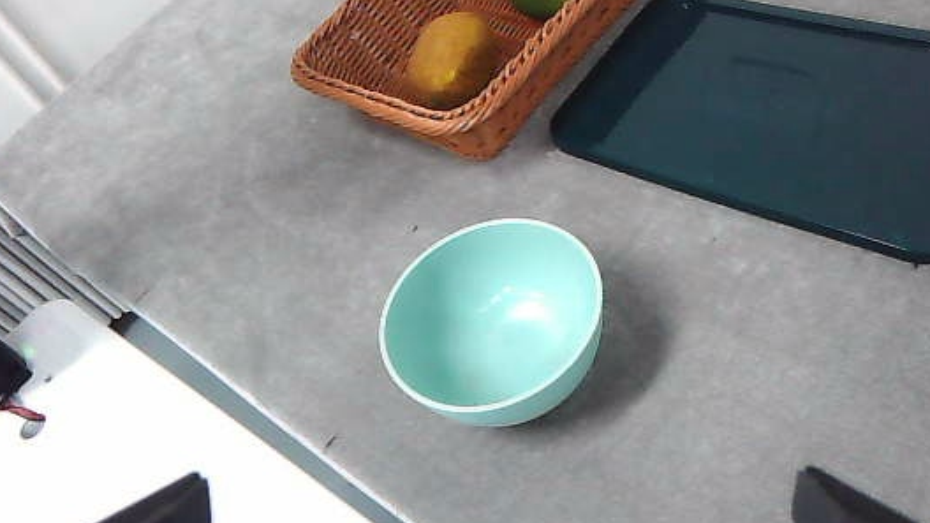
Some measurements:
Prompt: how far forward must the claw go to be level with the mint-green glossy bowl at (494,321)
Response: Along the gripper's pointing direction, the mint-green glossy bowl at (494,321) lies ahead of the fingertips by 326 mm.

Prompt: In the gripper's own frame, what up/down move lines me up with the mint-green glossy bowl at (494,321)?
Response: The up/down offset of the mint-green glossy bowl at (494,321) from the tool axis, in the gripper frame, is 106 mm down.

